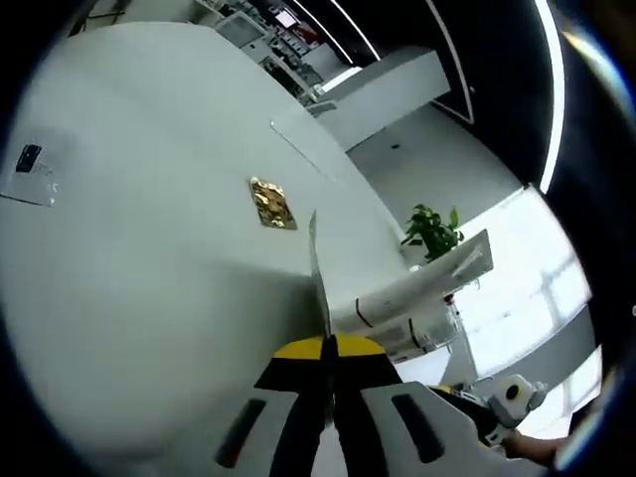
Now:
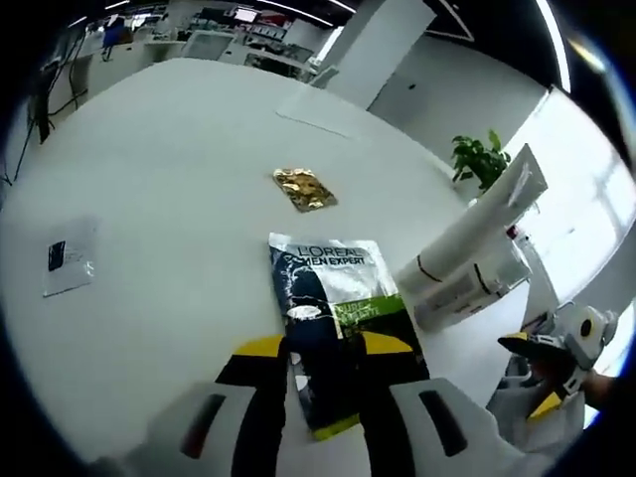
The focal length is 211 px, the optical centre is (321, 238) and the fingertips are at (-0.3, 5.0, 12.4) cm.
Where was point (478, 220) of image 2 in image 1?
[421, 281]
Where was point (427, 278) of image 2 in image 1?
[361, 321]
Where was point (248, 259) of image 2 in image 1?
[204, 255]
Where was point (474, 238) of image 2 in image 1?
[414, 295]
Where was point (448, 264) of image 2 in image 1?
[385, 313]
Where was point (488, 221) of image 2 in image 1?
[430, 284]
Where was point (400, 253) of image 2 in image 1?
[339, 295]
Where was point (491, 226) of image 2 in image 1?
[431, 289]
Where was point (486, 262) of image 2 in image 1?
[420, 319]
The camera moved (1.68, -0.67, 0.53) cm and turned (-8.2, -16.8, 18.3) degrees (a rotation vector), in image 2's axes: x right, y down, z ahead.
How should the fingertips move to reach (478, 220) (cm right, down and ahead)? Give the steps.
Match in image 1: (421, 281)
Lens distortion: too large to triangulate
Depth ≈ 14.3 cm
Right of the camera ≈ 13.4 cm
Down from the camera ≈ -1.6 cm
From the fingertips = (right, down, depth) - fingertips = (13.4, -1.6, 14.3) - (-0.3, 5.0, 12.4) = (13.7, -6.6, 1.9) cm
If I closed now, would that point be between the fingertips? no
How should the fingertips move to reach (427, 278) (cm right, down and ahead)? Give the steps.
Match in image 1: (361, 321)
Lens distortion: too large to triangulate
Depth ≈ 19.1 cm
Right of the camera ≈ 10.7 cm
Down from the camera ≈ 4.1 cm
From the fingertips = (right, down, depth) - fingertips = (10.7, 4.1, 19.1) - (-0.3, 5.0, 12.4) = (11.0, -0.9, 6.7) cm
If I closed now, would that point be between the fingertips? no
